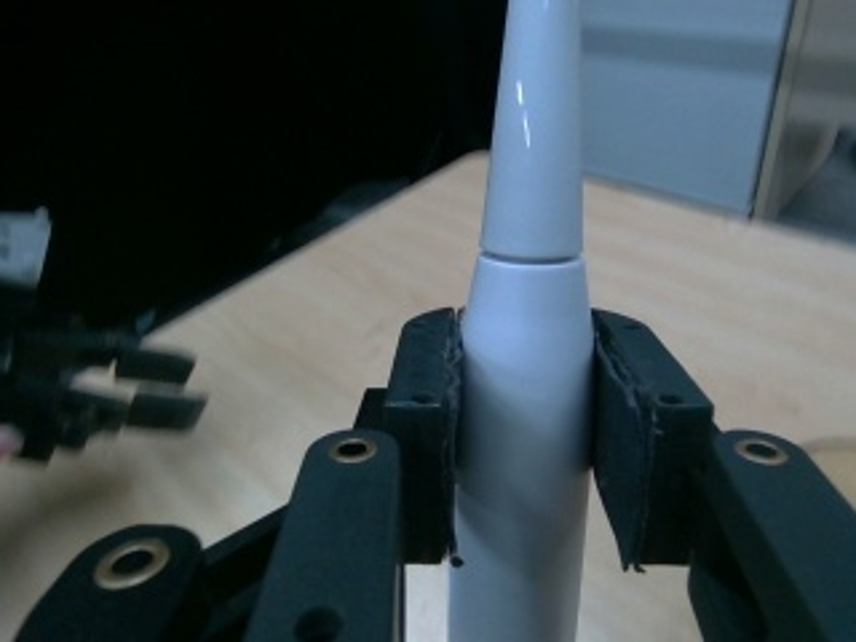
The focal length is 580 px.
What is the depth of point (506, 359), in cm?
8.9
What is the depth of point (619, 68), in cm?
139.5
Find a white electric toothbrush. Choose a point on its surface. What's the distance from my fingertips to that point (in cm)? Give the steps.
Where the fingertips would meet: pixel (515, 354), depth ≈ 11.2 cm
White electric toothbrush: pixel (528, 327), depth ≈ 8.9 cm
Forward = object depth − fingertip depth = 8.9 − 11.2 = -2.3 cm
Right of the fingertips ≈ 0.0 cm
Down from the fingertips ≈ -0.5 cm
Total distance = √(forward² + right² + down²) = √((-2.3)² + 0.0² + (-0.5)²) = 2.4 cm
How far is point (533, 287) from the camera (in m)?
0.088
